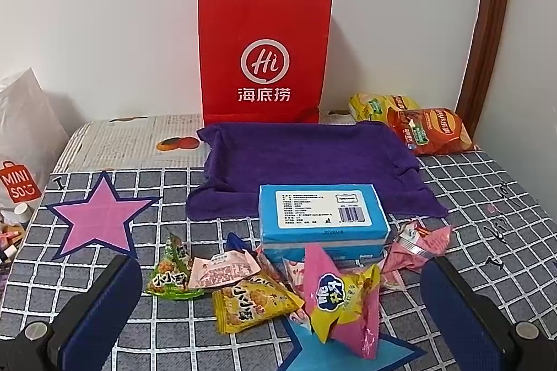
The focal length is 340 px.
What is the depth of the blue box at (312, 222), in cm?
42.0
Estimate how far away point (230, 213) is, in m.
0.469
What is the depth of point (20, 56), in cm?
55.5
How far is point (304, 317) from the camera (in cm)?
32.1
